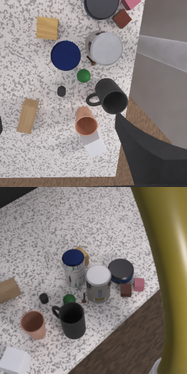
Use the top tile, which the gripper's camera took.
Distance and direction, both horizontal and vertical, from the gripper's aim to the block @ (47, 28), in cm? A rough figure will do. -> 4 centimeters to the left, then 5 centimeters up
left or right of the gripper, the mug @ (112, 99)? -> right
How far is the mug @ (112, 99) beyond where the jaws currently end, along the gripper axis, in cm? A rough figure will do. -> 36 centimeters
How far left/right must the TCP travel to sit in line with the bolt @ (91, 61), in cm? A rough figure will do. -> 7 centimeters to the right
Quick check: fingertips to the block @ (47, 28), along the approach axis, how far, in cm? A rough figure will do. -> 33 centimeters
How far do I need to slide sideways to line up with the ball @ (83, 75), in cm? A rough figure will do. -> 5 centimeters to the right
